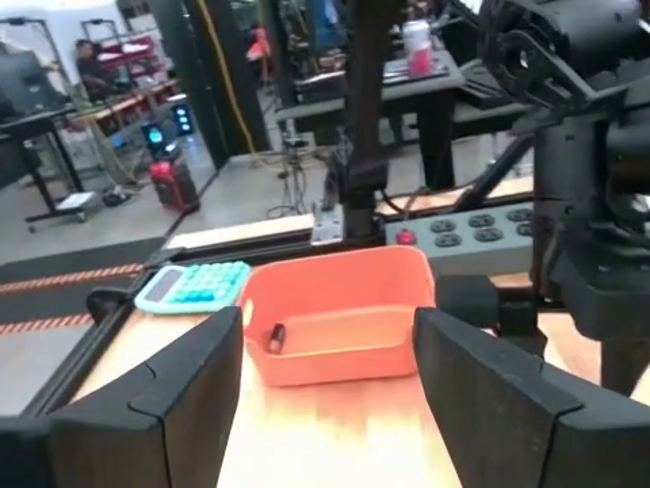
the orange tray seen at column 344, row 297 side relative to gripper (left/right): right
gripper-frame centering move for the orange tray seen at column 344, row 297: right: 4 centimetres / down: 19 centimetres
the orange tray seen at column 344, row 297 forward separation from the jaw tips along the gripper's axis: 39 centimetres
